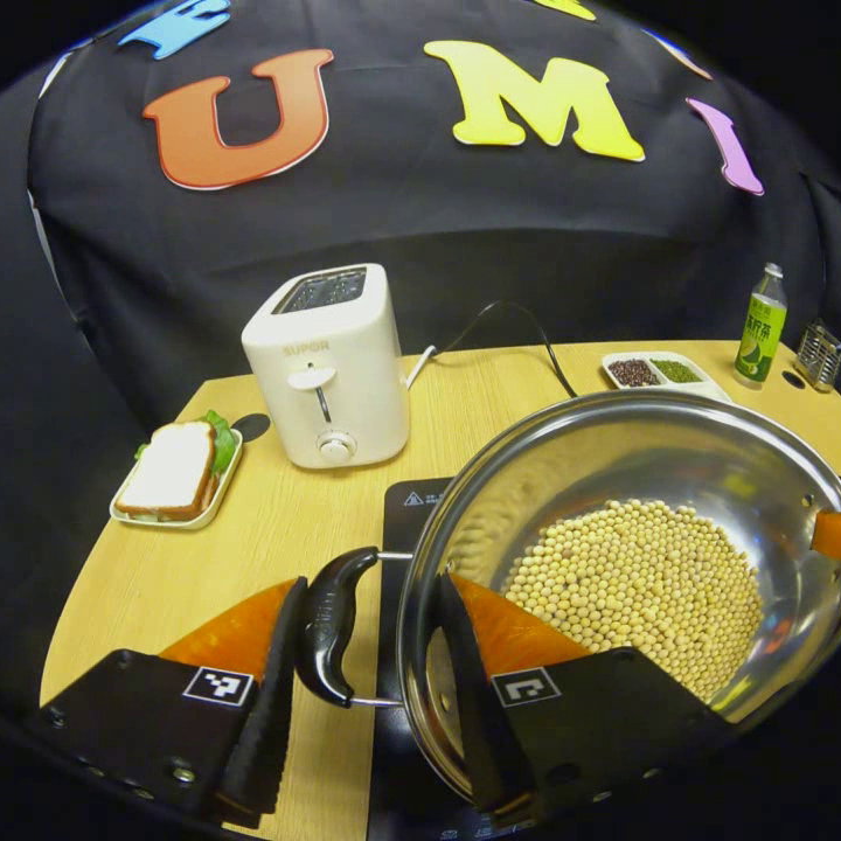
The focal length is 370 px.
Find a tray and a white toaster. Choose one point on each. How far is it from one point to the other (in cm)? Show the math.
Tray: pixel (210, 508), depth: about 30.3 cm
White toaster: pixel (328, 367), depth: about 28.0 cm
Gap in the image plane: about 17.7 cm
Depth gap = 30.3 - 28.0 = 2.3 cm
Total distance = sqrt(gap in the image plane^2 + depth gap^2) = sqrt(17.7^2 + 2.3^2) = 17.8 cm
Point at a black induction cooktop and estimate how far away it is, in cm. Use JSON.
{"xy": [414, 505], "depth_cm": 24.9}
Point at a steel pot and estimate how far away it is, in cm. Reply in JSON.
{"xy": [609, 456], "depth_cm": 19.9}
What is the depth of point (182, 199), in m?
0.414
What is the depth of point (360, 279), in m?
0.348
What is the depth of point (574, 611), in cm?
16.0
